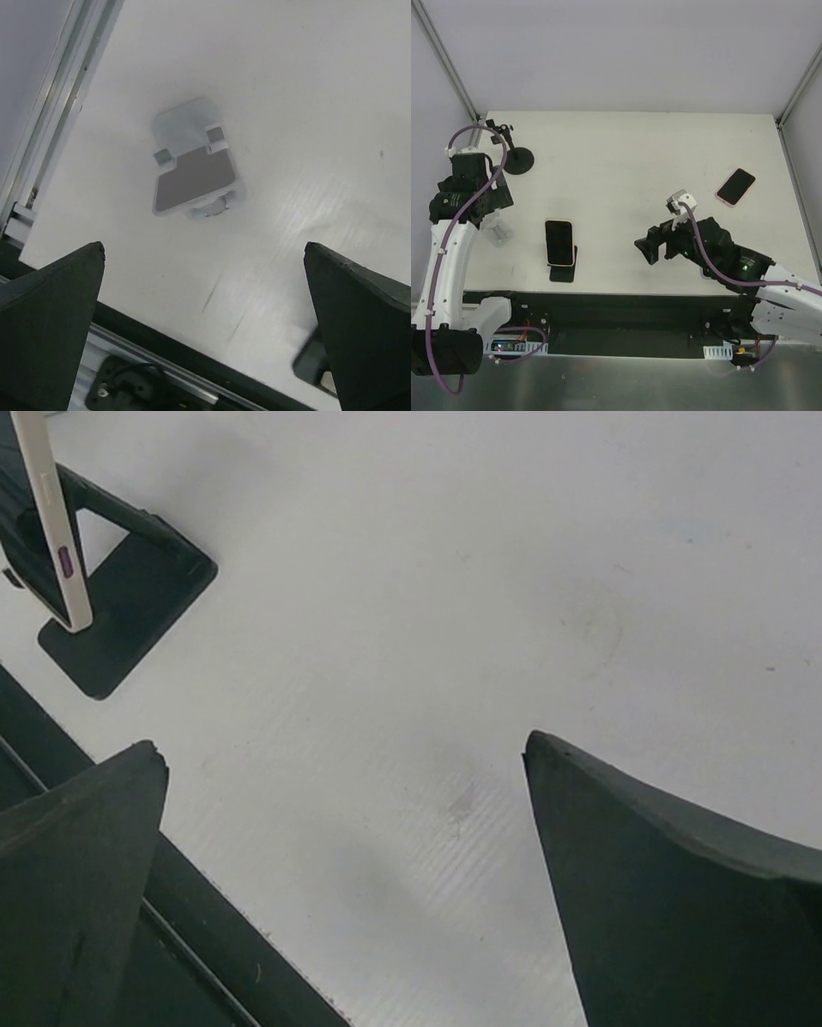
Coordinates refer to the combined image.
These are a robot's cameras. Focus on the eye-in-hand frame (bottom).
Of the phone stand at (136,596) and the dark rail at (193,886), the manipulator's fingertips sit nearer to the dark rail.
